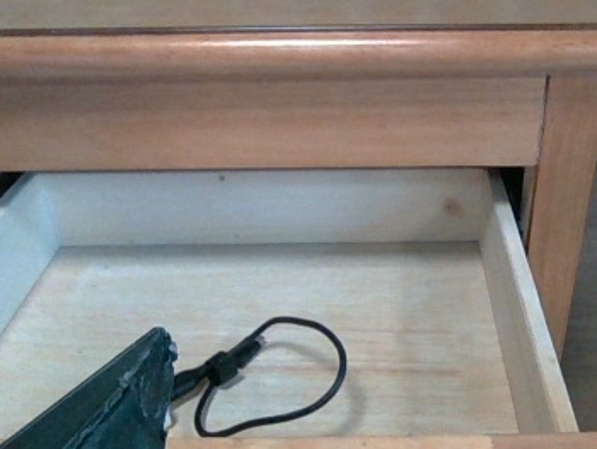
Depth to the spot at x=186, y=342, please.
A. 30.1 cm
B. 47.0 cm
B
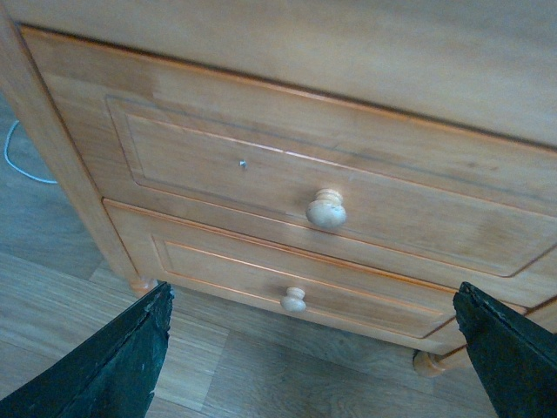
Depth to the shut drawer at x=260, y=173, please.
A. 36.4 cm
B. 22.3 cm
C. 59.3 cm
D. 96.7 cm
B
